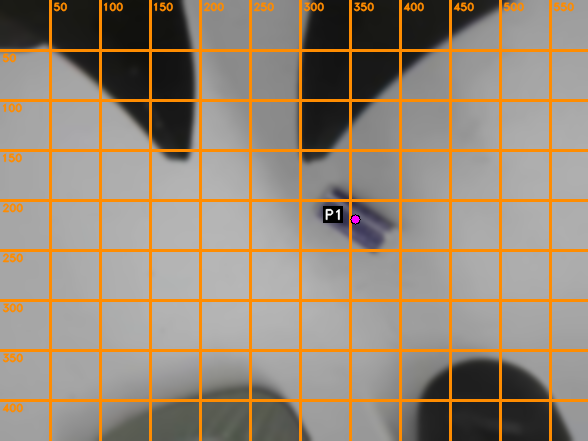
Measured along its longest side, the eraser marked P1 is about 44 millimeters.
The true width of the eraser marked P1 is 20 millimeters.
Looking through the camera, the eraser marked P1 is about 295 millimeters away.
